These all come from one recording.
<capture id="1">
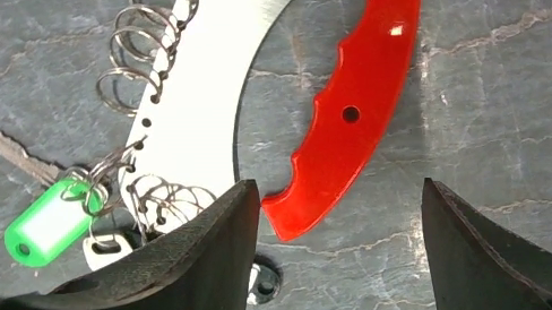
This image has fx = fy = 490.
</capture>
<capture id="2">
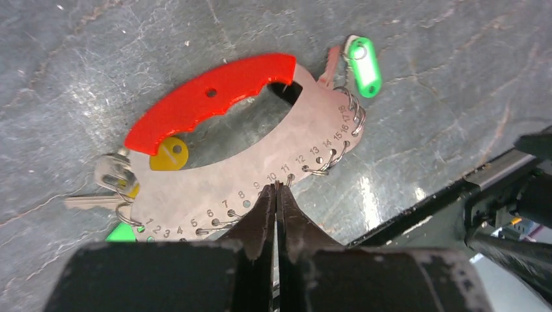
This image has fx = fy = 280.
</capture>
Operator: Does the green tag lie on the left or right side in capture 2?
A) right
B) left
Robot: A)
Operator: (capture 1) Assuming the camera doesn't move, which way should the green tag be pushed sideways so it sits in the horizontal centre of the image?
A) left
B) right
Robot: B)
